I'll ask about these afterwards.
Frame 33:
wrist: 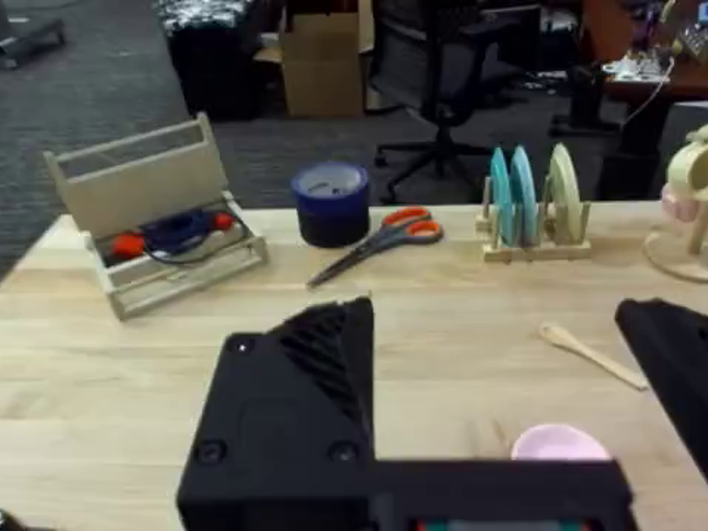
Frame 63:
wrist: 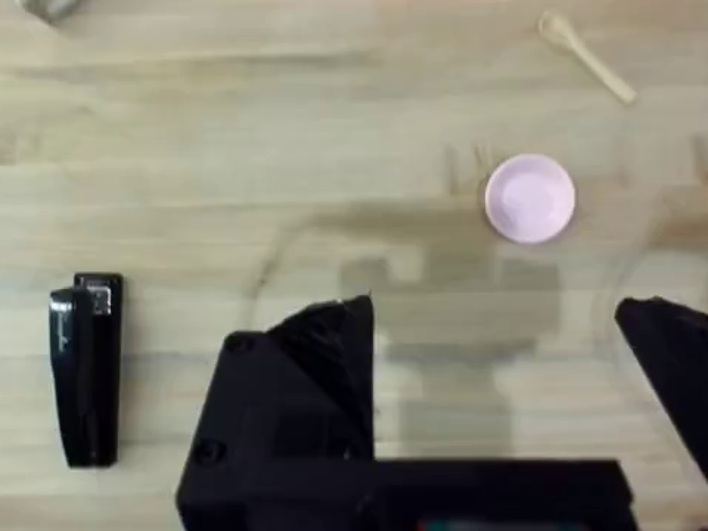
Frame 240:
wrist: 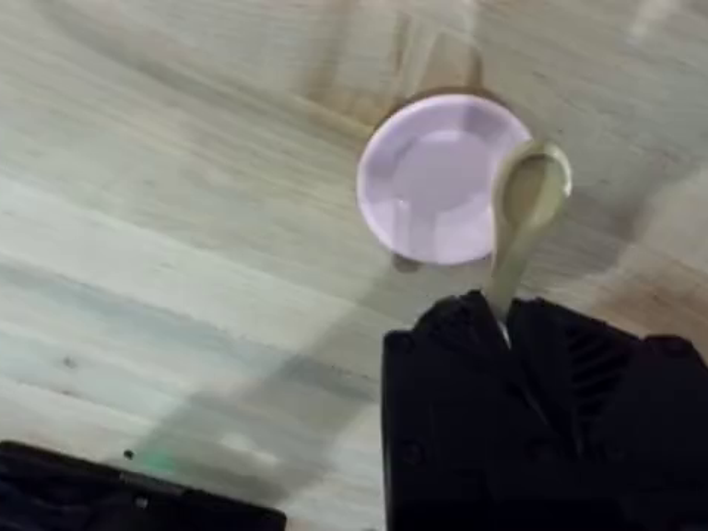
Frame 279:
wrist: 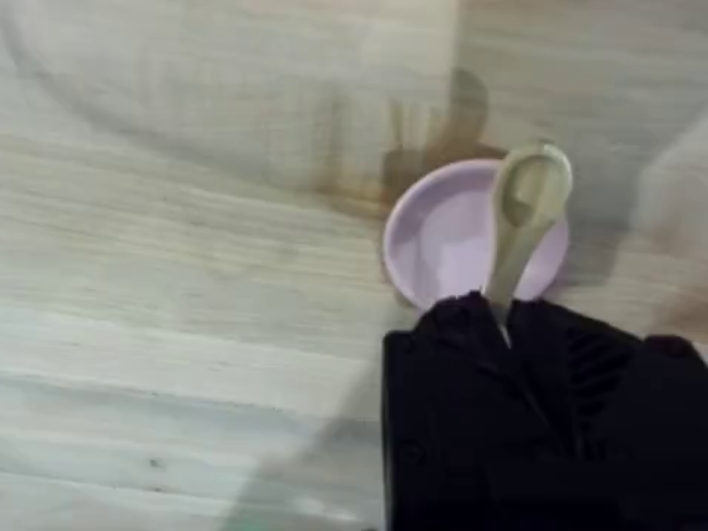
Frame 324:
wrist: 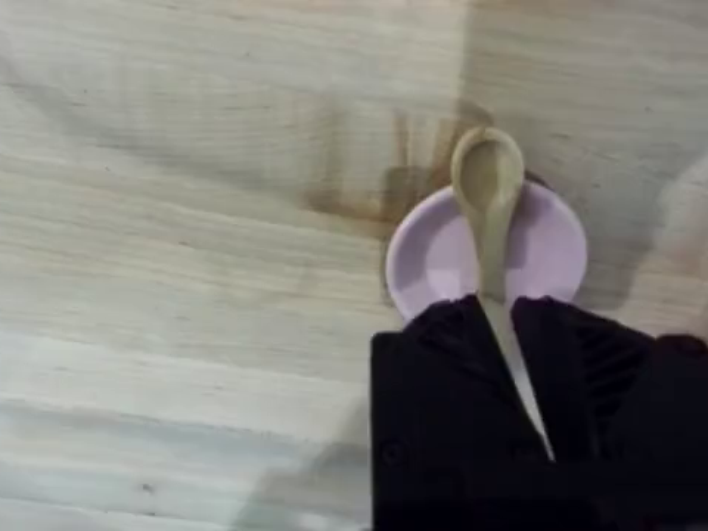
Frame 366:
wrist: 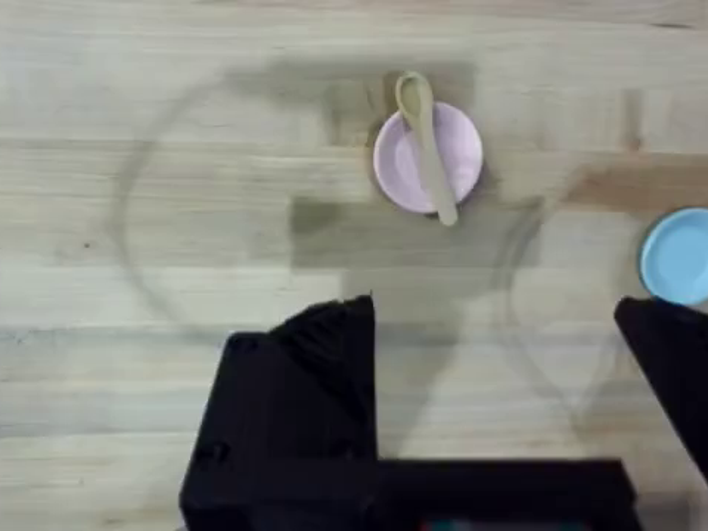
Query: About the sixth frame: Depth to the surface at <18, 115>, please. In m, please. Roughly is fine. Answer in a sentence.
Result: The depth of the surface at <18, 115> is 0.4 meters.
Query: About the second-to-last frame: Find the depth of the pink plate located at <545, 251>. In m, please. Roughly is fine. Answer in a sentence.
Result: The pink plate located at <545, 251> appears at a camera distance of 0.2 meters.
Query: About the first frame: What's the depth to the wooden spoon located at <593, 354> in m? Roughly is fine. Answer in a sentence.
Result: In camera coordinates, the wooden spoon located at <593, 354> has a depth of 0.5 meters.
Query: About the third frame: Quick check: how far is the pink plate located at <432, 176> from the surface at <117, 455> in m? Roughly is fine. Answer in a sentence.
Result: The real-world distance between the pink plate located at <432, 176> and the surface at <117, 455> is approximately 0.3 meters.
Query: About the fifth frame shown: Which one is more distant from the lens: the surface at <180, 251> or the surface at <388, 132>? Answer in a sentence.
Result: For the surface at <180, 251> versus the surface at <388, 132>, the deeper object is the surface at <180, 251>.
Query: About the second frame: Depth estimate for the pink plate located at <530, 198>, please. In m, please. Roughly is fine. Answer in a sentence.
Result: Seen from the camera, the pink plate located at <530, 198> lies at a depth of 0.5 meters.
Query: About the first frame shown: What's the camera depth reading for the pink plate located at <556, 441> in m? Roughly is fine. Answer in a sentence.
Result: The distance between the lens and the pink plate located at <556, 441> is 0.4 meters.
